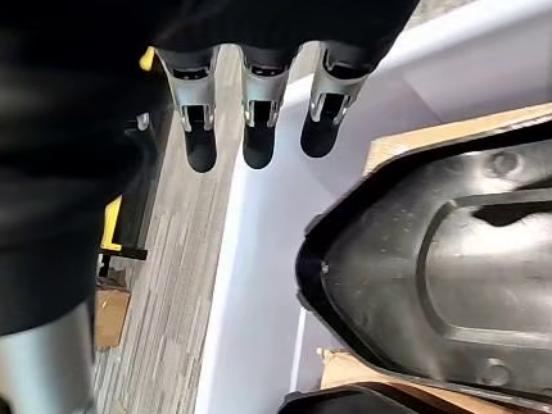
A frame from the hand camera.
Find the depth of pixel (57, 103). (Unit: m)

It's roughly 0.053 m from the lens.

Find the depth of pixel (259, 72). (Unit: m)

It's roughly 0.142 m from the lens.

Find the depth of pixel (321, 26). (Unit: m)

It's roughly 0.086 m from the lens.

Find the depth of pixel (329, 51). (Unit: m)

It's roughly 0.116 m from the lens.

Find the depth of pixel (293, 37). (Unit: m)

It's roughly 0.089 m from the lens.

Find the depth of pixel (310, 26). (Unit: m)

It's roughly 0.085 m from the lens.

